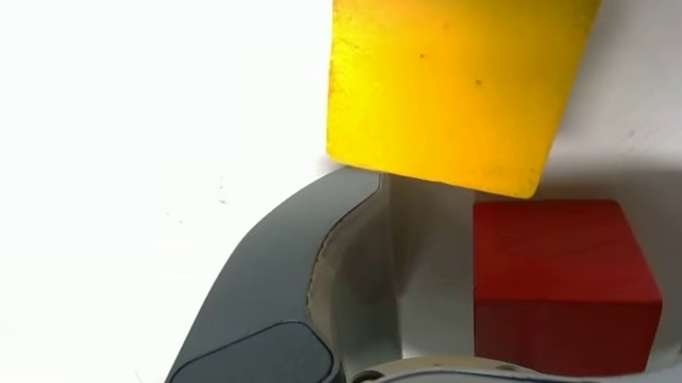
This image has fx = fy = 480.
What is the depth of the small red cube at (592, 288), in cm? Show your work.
True span ≈ 4.0 cm
Opposite edges: (474, 288), (659, 288)
Span in the image = 659 - 474 = 185 px
Distance = focal length · true span / span in the image = 480 · 4.0 / 185 = 10.4 cm
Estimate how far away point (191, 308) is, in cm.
18.5
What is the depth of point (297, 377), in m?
0.067
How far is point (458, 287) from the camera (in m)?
0.158
